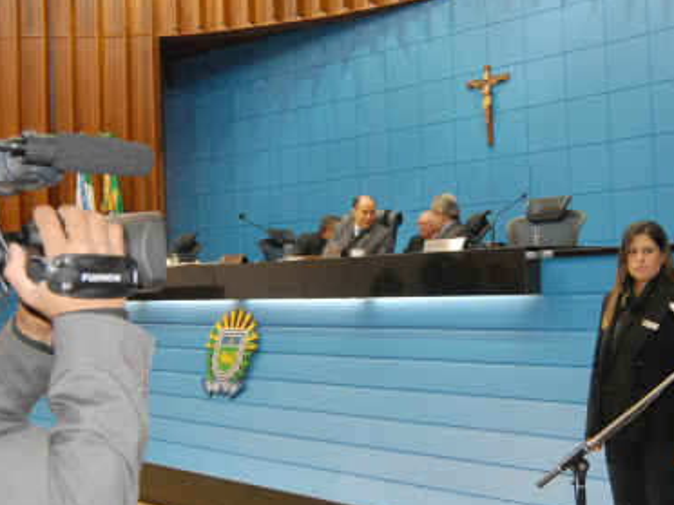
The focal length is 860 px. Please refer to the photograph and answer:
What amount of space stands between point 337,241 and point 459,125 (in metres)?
1.81

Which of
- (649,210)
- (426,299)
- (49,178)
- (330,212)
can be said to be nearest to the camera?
(49,178)

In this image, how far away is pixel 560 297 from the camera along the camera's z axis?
3.08 meters

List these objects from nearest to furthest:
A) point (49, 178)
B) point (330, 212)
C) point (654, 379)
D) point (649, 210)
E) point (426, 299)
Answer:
point (49, 178) → point (654, 379) → point (426, 299) → point (649, 210) → point (330, 212)

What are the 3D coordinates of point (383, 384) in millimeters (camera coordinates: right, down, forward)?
(202, 576, 3715)

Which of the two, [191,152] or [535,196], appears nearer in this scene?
[535,196]

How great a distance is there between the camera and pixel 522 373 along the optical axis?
3.17m

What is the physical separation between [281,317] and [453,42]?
3.69m

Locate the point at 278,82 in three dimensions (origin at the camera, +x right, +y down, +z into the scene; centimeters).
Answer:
(-56, -165, 847)

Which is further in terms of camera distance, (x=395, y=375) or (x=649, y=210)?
(x=649, y=210)

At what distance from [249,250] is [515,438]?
5701 millimetres

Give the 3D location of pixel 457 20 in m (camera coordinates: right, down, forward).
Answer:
(0.99, -1.90, 7.04)

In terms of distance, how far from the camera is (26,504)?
69 centimetres

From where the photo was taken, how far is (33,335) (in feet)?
3.22

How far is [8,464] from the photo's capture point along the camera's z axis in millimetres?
703

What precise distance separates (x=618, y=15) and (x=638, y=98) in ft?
2.09

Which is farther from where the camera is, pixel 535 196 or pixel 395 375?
pixel 535 196

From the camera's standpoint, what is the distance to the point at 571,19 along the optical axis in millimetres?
6303

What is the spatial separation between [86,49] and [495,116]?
4051 millimetres

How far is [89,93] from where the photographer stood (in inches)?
330

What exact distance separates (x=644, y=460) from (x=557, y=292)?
2.44 feet

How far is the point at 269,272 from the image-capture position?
419 centimetres

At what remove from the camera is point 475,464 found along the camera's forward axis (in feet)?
10.8
